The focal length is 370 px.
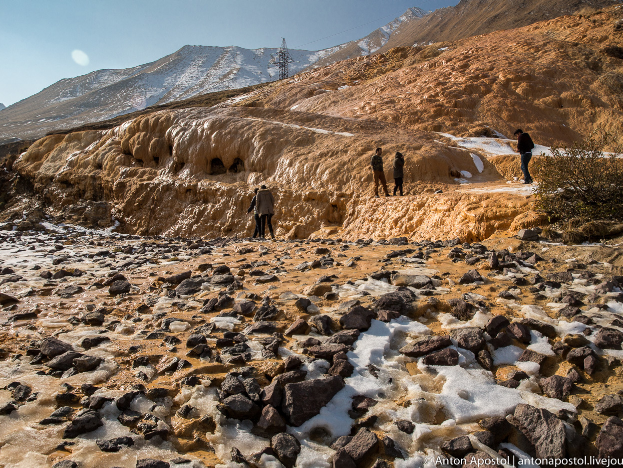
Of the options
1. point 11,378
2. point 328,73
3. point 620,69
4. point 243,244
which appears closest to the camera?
point 11,378

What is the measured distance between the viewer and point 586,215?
5.57m

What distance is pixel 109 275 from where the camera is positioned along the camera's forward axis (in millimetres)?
5773

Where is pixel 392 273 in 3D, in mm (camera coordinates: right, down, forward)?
(1020, 498, 4619)

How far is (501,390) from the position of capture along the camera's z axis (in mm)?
2558

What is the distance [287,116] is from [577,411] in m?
14.9

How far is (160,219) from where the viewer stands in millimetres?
14595

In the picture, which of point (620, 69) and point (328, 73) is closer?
point (620, 69)

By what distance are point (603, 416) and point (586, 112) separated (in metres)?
21.2

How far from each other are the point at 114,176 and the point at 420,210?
13.7m

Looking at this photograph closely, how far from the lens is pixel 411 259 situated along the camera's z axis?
538 centimetres

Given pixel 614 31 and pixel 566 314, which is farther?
pixel 614 31

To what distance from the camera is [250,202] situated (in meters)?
12.7

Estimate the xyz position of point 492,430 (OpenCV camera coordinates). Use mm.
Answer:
(1100, 1195, 2223)

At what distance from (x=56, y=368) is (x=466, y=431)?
3003mm

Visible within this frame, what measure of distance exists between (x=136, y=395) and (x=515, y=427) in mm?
2459

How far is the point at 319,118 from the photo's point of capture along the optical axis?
1538cm

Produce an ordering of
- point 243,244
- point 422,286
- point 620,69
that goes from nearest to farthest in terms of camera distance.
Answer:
point 422,286
point 243,244
point 620,69

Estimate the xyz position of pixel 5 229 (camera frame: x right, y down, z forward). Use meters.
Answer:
(-10.87, -0.14, 13.30)

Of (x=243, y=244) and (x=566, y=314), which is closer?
(x=566, y=314)

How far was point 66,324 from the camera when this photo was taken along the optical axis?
384cm

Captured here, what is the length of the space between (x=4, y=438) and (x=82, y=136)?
2152cm

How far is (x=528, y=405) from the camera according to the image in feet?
7.67
